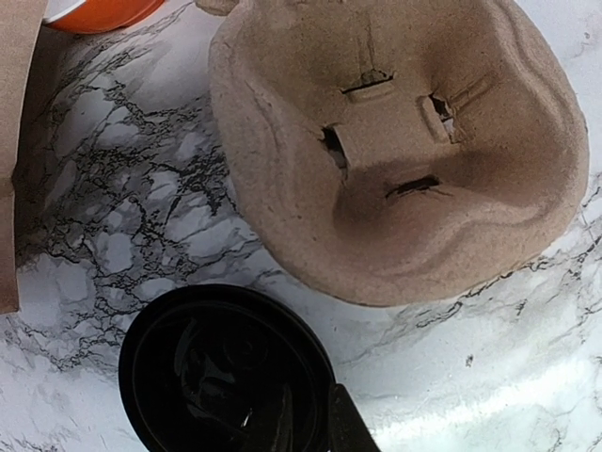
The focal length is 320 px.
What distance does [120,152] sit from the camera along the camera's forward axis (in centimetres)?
15.5

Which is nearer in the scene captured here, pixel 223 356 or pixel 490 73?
pixel 490 73

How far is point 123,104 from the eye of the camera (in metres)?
0.158

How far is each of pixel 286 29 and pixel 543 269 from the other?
139 mm

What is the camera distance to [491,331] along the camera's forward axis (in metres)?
0.115

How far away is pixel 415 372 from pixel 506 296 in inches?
2.00

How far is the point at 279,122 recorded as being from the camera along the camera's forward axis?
0.079 m

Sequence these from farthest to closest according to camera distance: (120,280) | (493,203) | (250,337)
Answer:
(120,280)
(250,337)
(493,203)

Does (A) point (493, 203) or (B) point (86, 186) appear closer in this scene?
(A) point (493, 203)

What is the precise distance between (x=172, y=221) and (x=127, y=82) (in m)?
0.100

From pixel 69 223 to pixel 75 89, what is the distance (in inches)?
3.88

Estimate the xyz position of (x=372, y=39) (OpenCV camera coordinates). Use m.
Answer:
(0.024, -0.069, 0.097)

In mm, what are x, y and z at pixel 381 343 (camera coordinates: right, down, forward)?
(31, 46, 123)

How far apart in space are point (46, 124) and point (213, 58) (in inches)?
7.76

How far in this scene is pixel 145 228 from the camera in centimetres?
14.7

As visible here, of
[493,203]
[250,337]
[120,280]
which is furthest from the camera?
[120,280]

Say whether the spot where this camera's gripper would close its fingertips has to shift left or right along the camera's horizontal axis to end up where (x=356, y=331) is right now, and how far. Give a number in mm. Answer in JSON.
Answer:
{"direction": "right", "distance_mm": 20}

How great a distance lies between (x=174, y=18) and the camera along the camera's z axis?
0.159m

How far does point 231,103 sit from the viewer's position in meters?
0.075

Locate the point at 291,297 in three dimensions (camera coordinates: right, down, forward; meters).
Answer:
(-0.007, 0.027, 0.131)

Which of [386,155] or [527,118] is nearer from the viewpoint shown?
[527,118]

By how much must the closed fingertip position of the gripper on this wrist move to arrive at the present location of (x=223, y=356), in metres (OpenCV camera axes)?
(-0.033, -0.005, 0.020)

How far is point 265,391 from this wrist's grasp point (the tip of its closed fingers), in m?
0.027

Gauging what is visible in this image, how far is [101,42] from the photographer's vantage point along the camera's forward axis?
170 millimetres

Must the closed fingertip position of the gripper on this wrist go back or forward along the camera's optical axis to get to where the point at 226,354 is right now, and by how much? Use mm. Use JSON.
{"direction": "forward", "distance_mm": 20}

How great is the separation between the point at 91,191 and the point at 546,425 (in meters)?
0.275

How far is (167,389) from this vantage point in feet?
0.375
